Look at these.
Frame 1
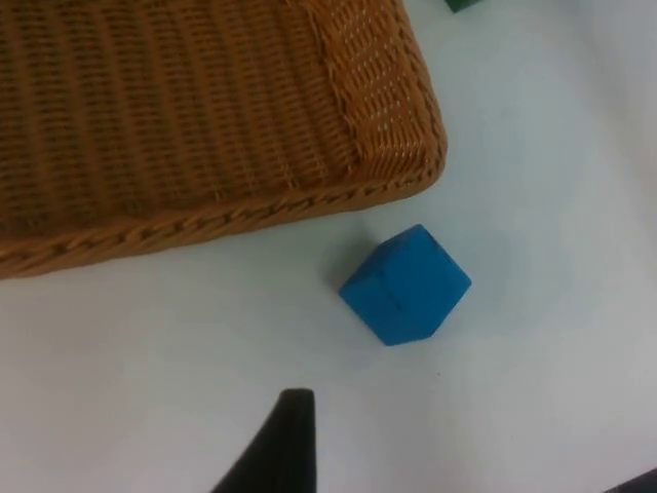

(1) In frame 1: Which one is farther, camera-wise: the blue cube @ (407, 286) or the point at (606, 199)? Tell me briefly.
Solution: The point at (606, 199) is farther.
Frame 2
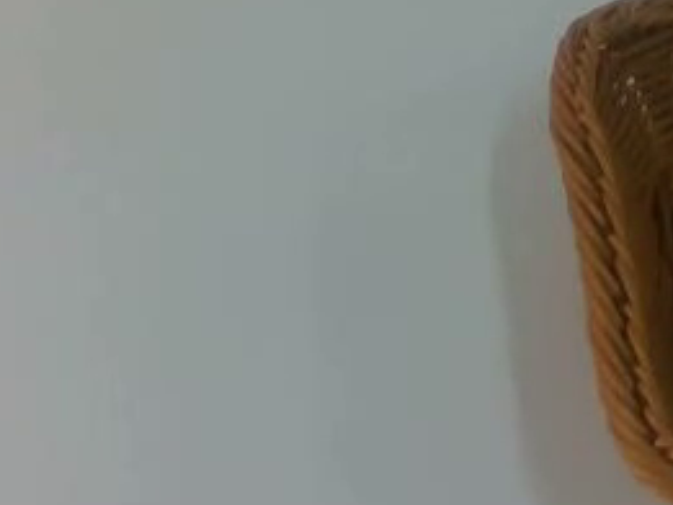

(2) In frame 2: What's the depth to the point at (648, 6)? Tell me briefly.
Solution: About 491 mm from the camera.
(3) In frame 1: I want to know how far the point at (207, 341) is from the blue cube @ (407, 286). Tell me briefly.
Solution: Straight line: 116 mm.
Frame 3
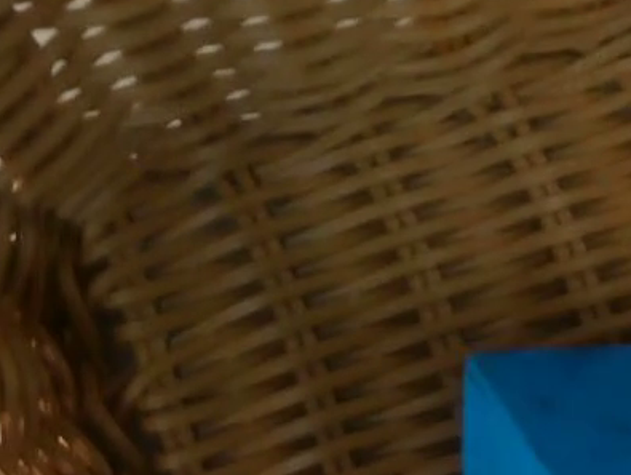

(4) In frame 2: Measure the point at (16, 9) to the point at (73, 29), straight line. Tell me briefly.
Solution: I'd say 28 mm.
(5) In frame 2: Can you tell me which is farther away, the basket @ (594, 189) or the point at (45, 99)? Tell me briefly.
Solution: Looks like the point at (45, 99).
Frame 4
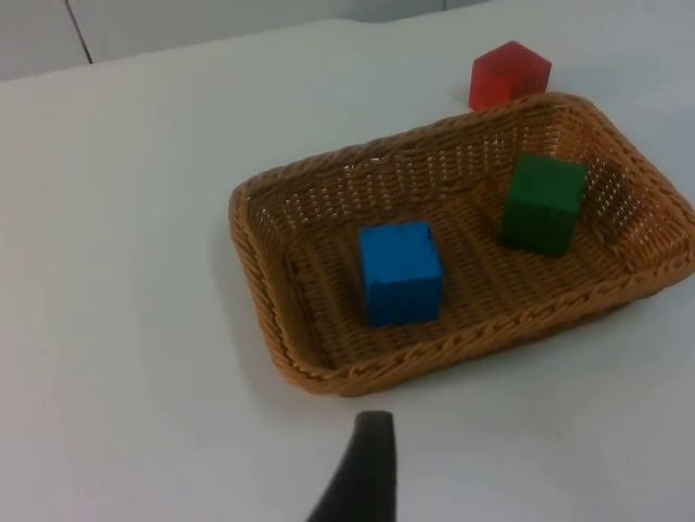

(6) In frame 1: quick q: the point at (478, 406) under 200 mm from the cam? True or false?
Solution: false
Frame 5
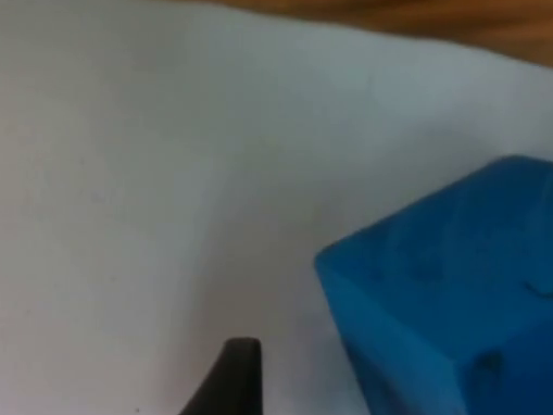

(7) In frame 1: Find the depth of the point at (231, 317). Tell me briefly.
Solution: Approximately 359 mm.
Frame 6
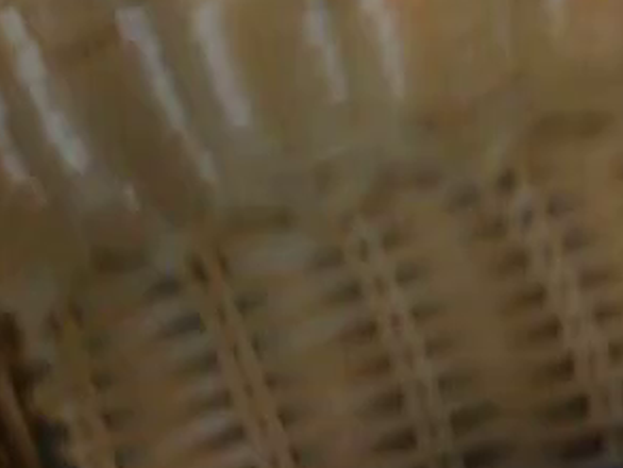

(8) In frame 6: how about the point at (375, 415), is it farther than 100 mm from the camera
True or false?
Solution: true
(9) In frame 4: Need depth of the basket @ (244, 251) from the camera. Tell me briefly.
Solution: I'd estimate 444 mm.
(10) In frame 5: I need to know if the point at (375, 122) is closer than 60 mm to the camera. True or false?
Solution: false
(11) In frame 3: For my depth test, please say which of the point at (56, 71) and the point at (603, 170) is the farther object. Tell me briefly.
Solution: the point at (603, 170)
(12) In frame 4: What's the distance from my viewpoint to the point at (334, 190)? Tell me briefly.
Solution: Its depth is about 509 mm.
